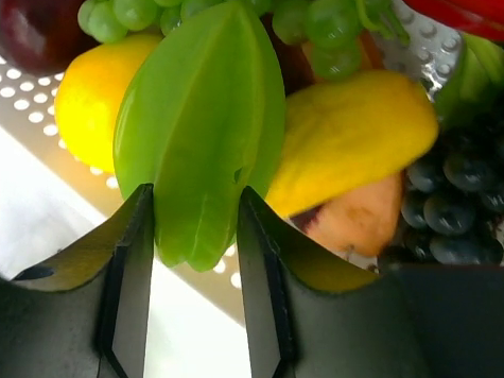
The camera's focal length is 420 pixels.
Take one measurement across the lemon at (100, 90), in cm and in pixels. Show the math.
Actual size ≈ 6.0 cm
Opposite edges: (77, 158), (116, 44)
Size in pixels = √((116 − 77)² + (158 − 44)²) = 120 px
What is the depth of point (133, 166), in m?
0.14
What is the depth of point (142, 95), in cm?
14.2
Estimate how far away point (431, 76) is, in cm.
19.7
